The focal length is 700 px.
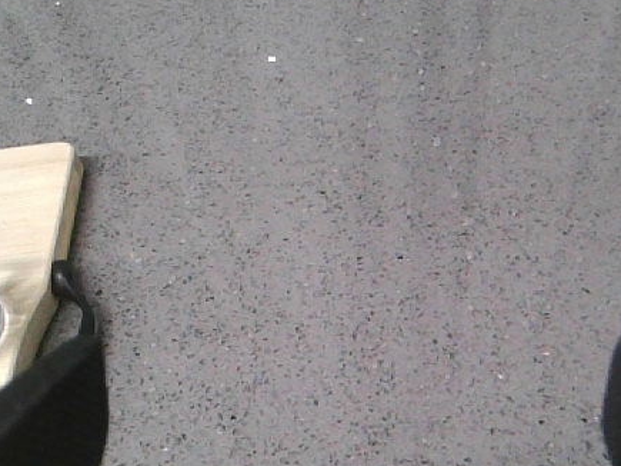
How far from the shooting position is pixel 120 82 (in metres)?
0.459

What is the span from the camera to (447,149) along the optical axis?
0.392m

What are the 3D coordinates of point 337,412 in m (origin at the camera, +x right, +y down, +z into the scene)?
(0.012, 0.076, 0.301)

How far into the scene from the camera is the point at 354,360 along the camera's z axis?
0.316 metres

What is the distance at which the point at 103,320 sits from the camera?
13.56 inches

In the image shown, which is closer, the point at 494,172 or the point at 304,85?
the point at 494,172

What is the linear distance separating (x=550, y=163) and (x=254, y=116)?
0.579ft

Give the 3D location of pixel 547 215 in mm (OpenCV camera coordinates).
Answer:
(123, -9, 355)

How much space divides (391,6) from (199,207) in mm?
214

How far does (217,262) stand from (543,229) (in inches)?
6.54

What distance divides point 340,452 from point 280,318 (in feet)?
0.231

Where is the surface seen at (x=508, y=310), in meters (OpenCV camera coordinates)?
(0.092, 0.036, 0.322)

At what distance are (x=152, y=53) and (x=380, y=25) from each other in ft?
0.512

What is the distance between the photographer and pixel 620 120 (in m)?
0.392

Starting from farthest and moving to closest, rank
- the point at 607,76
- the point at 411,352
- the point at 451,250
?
the point at 607,76, the point at 451,250, the point at 411,352

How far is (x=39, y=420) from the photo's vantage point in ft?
0.296

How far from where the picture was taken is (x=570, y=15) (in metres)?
0.459

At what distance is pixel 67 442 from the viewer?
92mm

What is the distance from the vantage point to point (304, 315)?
33.3cm

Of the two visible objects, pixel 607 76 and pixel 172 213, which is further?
pixel 607 76

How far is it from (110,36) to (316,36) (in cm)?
14.3

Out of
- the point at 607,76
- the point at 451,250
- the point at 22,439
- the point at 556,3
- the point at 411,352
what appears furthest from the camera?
the point at 556,3

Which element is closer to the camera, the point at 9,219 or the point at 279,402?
the point at 279,402
